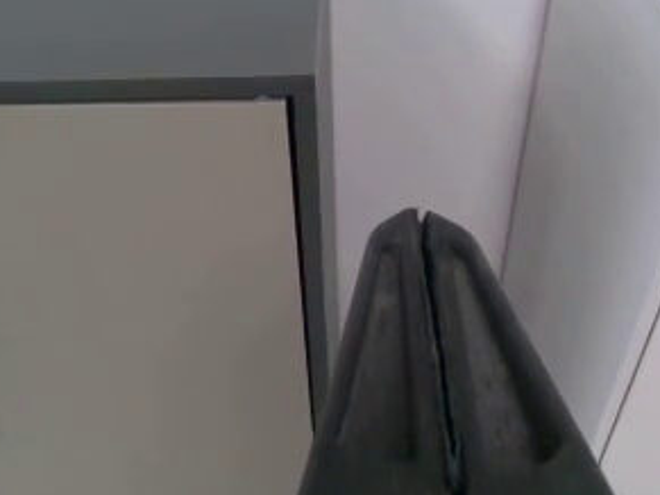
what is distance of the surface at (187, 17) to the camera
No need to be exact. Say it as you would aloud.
Four hundred six millimetres

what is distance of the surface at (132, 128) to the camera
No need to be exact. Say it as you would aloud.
Three hundred sixty-five millimetres

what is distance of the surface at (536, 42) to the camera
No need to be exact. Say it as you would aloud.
Six hundred fifty-one millimetres

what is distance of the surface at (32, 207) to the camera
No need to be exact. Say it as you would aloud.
Three hundred ninety-six millimetres

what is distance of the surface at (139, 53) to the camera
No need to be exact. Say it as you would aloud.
Three hundred seventy-five millimetres

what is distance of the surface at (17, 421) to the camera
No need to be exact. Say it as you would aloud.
Five hundred twenty-one millimetres

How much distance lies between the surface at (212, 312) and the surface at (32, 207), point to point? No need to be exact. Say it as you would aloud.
One hundred sixteen millimetres

